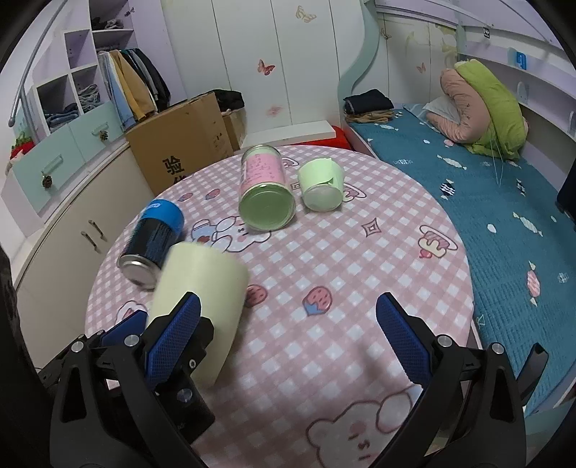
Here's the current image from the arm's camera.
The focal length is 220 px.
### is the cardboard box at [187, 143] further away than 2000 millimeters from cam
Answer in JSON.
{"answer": false}

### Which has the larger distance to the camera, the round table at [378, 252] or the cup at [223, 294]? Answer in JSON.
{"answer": "round table"}

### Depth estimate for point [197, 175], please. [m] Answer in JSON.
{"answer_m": 0.463}

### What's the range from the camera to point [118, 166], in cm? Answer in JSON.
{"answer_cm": 83.3}

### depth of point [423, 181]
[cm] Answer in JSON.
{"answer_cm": 76.1}

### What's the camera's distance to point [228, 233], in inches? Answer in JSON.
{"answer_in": 11.6}

